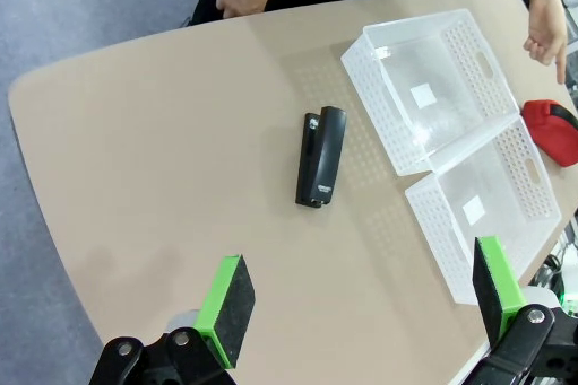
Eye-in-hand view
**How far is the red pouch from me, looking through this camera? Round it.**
78 cm.

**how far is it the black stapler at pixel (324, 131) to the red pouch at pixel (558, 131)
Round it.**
59 cm.

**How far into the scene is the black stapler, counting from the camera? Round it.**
47 cm.

